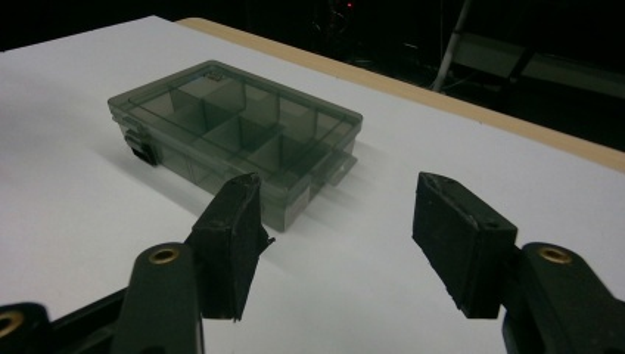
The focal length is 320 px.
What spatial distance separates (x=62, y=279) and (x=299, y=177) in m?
0.174

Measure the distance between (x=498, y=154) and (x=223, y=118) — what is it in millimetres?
297

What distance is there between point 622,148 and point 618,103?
0.255 m

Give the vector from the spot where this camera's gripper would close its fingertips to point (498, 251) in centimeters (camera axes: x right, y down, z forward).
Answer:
(3.1, 1.0, -4.4)

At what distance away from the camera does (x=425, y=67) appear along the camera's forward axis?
192.8 cm

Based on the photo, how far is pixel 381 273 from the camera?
0.234 meters

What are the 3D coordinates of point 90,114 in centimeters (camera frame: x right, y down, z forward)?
(-24.7, -6.9, 35.5)

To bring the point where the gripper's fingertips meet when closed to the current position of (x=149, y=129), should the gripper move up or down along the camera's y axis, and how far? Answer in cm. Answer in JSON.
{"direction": "up", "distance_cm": 4.6}

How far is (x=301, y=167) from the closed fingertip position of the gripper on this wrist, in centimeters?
13.1

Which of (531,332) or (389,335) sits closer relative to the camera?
(531,332)

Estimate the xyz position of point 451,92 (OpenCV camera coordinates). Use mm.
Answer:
(784, -473, 1792)

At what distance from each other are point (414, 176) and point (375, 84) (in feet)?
0.777

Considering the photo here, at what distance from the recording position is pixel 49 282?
0.211 m

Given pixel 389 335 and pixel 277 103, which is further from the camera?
pixel 277 103

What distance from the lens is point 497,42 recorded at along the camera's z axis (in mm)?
1429

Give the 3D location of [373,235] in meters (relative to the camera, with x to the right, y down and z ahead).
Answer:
(0.050, 0.047, 0.259)

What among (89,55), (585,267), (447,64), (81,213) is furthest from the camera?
(447,64)

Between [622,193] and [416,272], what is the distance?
252mm

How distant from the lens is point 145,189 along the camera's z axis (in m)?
0.278

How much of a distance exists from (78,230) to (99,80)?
258mm

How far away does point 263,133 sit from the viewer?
0.295 metres

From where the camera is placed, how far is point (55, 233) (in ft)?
0.784

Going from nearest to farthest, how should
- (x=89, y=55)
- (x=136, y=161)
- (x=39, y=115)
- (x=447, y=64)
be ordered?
(x=136, y=161) → (x=39, y=115) → (x=89, y=55) → (x=447, y=64)

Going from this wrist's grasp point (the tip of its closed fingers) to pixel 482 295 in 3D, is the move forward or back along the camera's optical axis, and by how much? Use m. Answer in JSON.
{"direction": "back", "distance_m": 0.041}

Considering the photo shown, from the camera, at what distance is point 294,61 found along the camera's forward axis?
0.545 metres

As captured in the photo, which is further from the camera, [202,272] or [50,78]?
[50,78]

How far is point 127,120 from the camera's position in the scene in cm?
27.3
